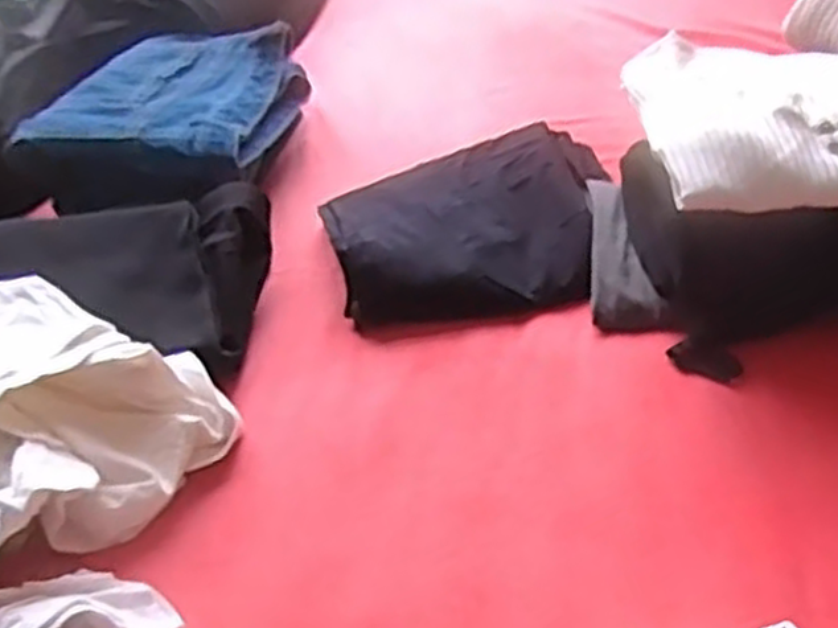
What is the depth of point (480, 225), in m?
0.830
